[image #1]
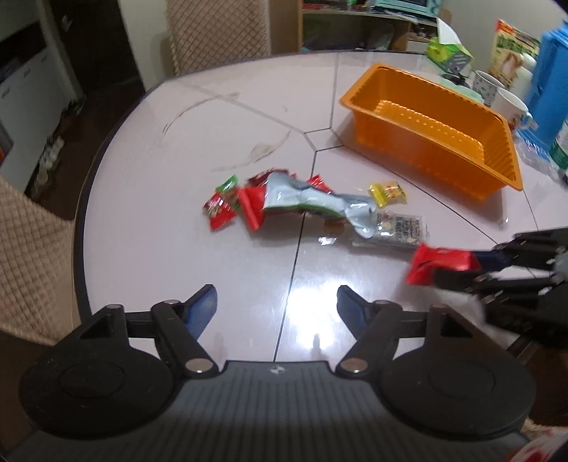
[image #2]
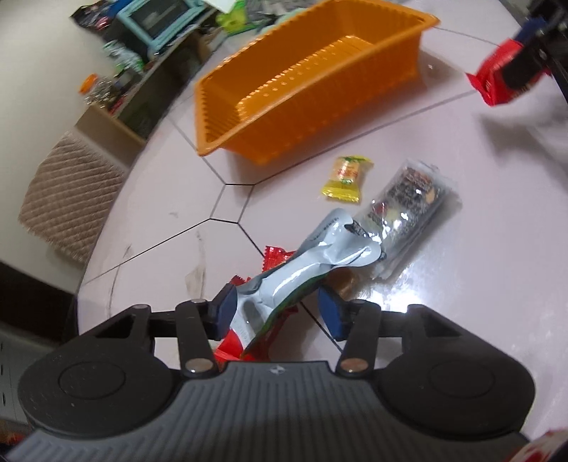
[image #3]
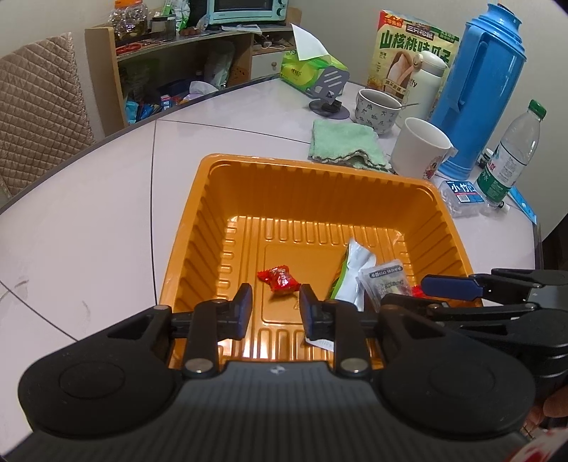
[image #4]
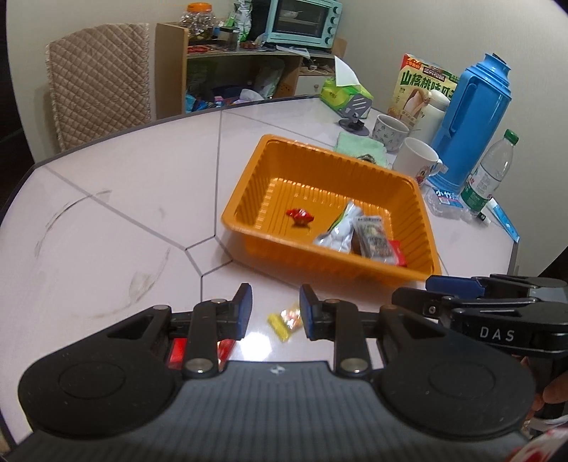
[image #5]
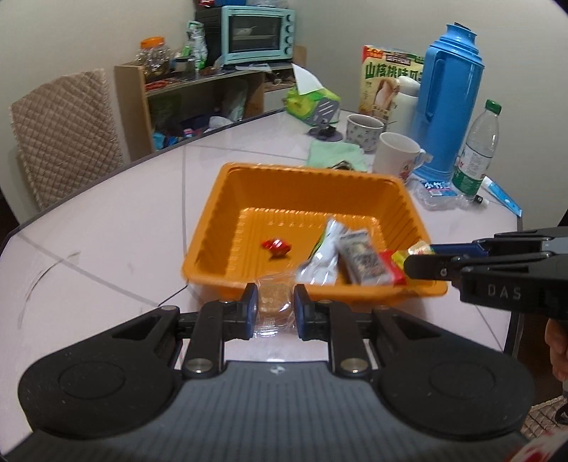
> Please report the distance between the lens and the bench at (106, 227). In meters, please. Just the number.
0.362
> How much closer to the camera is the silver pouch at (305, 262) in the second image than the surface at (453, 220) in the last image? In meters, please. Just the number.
0.268
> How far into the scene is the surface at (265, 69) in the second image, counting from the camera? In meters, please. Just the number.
0.345
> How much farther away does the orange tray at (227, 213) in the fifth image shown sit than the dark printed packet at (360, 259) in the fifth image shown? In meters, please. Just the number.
0.060
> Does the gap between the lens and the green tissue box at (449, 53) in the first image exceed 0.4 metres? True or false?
true
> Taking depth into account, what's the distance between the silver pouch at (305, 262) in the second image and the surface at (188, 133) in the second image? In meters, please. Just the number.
0.372
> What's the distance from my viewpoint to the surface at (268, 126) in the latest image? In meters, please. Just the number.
0.656
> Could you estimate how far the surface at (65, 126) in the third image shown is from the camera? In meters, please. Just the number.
0.665
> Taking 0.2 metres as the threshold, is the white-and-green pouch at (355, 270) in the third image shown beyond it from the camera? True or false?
true
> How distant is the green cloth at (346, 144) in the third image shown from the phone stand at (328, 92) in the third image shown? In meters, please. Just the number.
0.153
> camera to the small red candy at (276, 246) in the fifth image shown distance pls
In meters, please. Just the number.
0.326
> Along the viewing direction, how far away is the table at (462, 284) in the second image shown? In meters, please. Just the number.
0.136
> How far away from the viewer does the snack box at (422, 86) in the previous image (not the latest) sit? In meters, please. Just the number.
0.576
